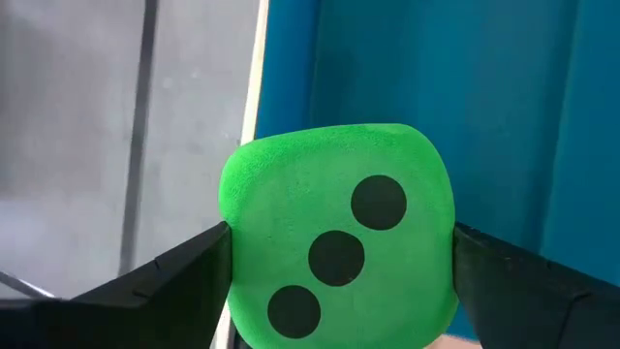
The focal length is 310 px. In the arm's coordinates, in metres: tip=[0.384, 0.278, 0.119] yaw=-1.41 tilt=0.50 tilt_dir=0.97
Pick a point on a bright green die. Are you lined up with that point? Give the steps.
Bright green die: at (337, 249)
Spot straight below the gripper: (341, 231)
Error right in the picture ≈ 0.002 m
Error up in the picture ≈ -0.003 m
Picture right, in the arm's axes = (cos(yaw), sin(yaw)) = (cos(-1.41), sin(-1.41)) = (0.160, -0.987)
Picture up, in the arm's axes = (-sin(yaw), cos(yaw)) = (0.987, 0.160)
Move = error right * picture right + error up * picture up = 0.002 * (0.160, -0.987) + (-0.003) * (0.987, 0.160) = (-0.003, -0.002) m
New position = tip + move = (0.384, 0.278) + (-0.003, -0.002) = (0.381, 0.276) m
Length of the move = sqrt((-0.003)^2 + (-0.002)^2) = 0.004 m
Lined up (within 0.02 m)? 0.004 < 0.02, so yes
